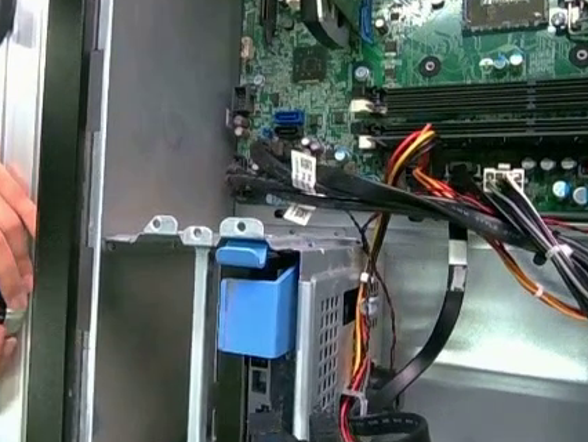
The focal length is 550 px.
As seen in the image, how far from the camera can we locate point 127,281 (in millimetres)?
254

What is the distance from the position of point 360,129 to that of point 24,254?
0.28 metres

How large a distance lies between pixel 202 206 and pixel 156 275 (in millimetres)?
57

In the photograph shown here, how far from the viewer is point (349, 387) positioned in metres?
0.25

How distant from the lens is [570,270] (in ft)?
0.73

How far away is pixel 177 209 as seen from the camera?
0.960 feet

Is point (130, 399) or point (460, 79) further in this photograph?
point (460, 79)

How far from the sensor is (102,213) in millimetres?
205

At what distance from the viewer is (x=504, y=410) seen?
1.016ft

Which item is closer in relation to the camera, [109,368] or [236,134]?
[109,368]

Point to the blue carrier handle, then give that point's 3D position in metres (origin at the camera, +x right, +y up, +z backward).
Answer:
(260, 307), at (-0.012, -0.030, -0.191)

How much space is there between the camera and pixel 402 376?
28.2 cm

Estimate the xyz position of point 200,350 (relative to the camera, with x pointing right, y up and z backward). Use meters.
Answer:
(-0.034, -0.048, -0.201)

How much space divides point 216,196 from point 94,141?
13.3 cm

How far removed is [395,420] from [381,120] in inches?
6.86

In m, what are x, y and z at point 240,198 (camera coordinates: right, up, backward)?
(-0.034, 0.014, -0.345)

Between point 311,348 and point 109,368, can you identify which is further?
point 109,368

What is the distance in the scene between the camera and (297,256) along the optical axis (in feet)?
0.67
